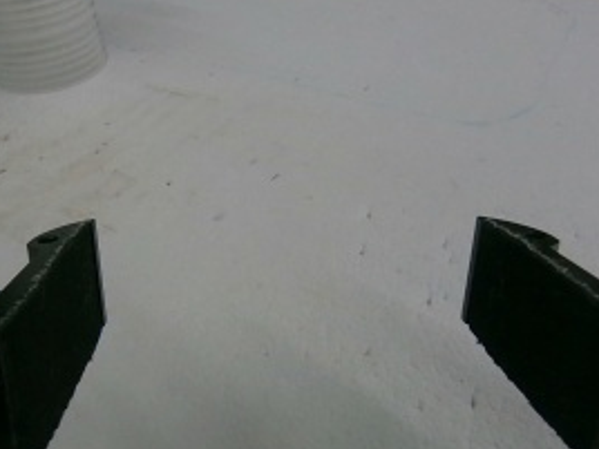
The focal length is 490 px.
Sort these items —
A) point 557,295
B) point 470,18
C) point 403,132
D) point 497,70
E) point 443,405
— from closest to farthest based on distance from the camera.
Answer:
point 557,295
point 443,405
point 403,132
point 497,70
point 470,18

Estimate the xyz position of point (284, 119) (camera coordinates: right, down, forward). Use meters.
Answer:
(-0.008, -0.051, 0.236)

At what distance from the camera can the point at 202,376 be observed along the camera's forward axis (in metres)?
0.134

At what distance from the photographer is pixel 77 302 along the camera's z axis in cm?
8.3

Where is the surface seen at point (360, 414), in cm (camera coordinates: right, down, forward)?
(1.5, 4.9, 12.8)

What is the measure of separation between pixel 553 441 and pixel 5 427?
12.2cm

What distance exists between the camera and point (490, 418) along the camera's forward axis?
0.129m

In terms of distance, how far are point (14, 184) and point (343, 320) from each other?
0.153 m

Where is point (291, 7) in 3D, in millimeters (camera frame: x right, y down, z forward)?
(-6, -156, 352)

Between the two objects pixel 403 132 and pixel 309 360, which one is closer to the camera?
pixel 309 360

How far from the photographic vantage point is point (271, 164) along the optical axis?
208 millimetres

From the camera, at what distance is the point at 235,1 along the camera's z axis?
36.7 cm

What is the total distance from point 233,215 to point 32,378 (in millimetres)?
121

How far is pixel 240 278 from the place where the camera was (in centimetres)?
16.1

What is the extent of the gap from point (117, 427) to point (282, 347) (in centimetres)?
5.0

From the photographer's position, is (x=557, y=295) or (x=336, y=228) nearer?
(x=557, y=295)

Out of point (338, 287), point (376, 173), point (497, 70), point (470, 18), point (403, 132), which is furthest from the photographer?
point (470, 18)

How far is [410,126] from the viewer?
0.758 feet

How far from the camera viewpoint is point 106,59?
0.289 m

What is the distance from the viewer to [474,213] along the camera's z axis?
0.611ft

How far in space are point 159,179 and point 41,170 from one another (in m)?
0.057

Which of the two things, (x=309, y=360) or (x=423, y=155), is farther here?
(x=423, y=155)

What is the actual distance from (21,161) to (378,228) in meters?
0.162
